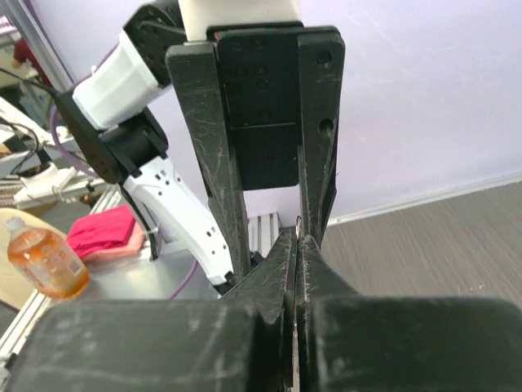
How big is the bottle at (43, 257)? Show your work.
Physical size ≈ 20.2 cm
Endpoints: (7, 220), (78, 293)
Size in the image = √((78 - 7)² + (293 - 220)²) = 102 px
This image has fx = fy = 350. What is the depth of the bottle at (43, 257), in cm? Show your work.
Depth = focal length · physical size / size in the image = 350 · 20.2 / 102 = 69.3 cm
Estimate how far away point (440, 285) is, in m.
0.600
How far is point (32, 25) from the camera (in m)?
0.557
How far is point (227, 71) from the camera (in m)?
0.175
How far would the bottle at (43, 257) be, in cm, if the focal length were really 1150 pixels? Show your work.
Depth = focal length · physical size / size in the image = 1150 · 20.2 / 102 = 227.7 cm
